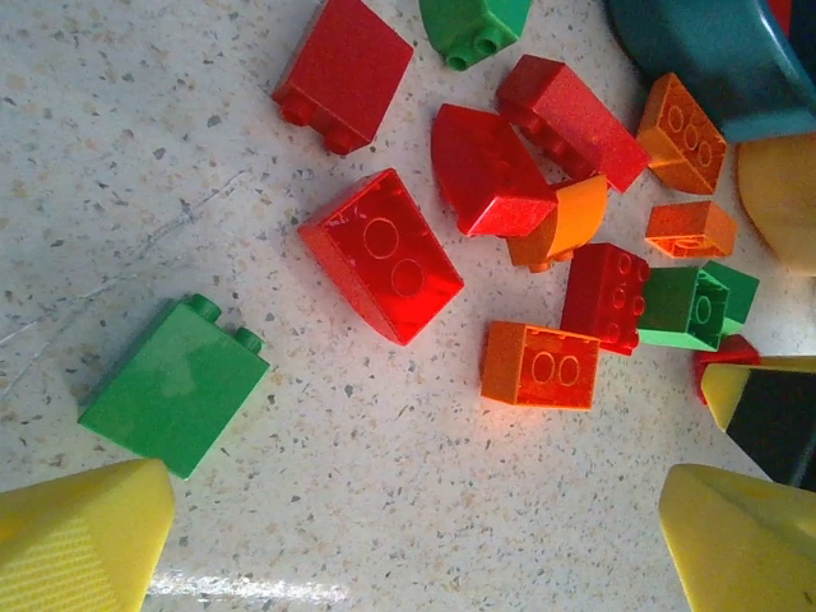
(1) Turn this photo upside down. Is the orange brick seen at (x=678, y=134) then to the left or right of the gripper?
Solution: Left.
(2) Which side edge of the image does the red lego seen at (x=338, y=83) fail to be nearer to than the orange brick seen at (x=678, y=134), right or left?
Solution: Right.
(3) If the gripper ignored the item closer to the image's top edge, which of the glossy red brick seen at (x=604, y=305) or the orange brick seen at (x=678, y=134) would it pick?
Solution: The glossy red brick.
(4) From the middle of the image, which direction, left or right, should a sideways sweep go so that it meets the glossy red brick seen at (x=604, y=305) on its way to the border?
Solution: Right.
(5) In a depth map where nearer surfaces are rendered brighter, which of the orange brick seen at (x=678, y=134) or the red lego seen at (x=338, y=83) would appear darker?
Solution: The orange brick.
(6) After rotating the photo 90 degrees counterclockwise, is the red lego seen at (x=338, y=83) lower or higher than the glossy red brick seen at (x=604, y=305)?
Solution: Lower.
